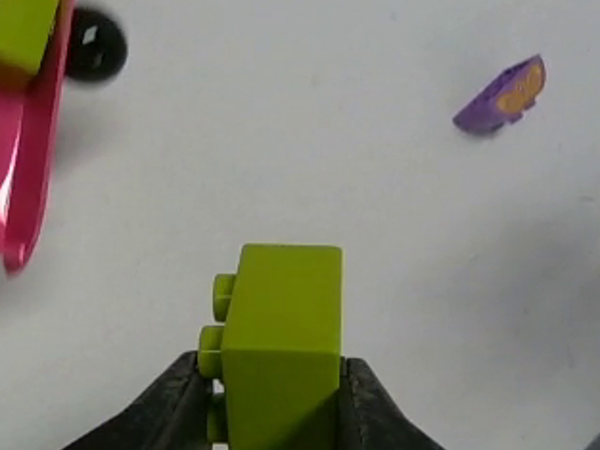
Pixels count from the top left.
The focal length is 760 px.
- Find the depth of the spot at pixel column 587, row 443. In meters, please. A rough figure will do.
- 0.50m
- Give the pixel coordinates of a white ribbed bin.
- not visible
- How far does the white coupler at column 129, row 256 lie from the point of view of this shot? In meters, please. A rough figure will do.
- no white coupler visible
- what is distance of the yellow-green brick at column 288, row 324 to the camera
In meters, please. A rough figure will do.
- 0.13m
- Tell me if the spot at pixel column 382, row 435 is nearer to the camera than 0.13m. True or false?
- true
